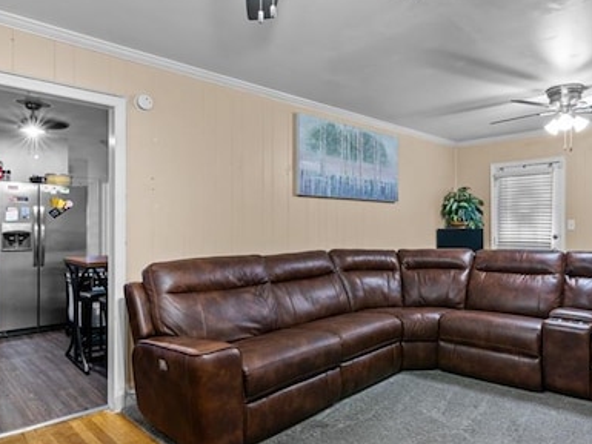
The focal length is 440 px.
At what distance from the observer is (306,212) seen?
14.9ft

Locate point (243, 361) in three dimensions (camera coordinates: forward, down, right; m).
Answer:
(2.57, 0.81, -0.28)

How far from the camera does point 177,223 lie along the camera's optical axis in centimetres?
360

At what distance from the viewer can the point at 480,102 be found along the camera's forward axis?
4.27 metres

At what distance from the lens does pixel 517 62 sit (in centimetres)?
319

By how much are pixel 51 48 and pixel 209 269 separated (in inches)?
68.7

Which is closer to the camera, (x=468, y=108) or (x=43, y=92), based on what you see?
(x=43, y=92)

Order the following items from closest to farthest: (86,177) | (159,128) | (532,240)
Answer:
(159,128), (532,240), (86,177)

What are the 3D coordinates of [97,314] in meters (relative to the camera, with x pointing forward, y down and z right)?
(5.08, 1.01, -2.11)

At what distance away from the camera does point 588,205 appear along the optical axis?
4.88m

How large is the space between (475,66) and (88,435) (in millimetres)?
3719

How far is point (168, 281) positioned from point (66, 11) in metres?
1.73

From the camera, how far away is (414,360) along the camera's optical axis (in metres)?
3.75

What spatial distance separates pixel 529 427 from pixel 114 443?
2.53 meters

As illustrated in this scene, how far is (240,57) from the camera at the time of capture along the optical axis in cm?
340

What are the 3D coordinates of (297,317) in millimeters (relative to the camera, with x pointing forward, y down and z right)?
(3627, 786, 31)

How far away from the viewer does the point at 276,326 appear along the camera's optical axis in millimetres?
3463

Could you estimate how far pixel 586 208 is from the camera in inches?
193

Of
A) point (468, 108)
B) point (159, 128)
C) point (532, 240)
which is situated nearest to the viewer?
point (159, 128)

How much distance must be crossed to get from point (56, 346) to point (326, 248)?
3.06 m

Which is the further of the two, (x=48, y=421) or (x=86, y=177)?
(x=86, y=177)

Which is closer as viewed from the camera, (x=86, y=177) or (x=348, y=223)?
(x=348, y=223)

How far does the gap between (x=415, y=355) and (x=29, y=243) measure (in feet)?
15.8
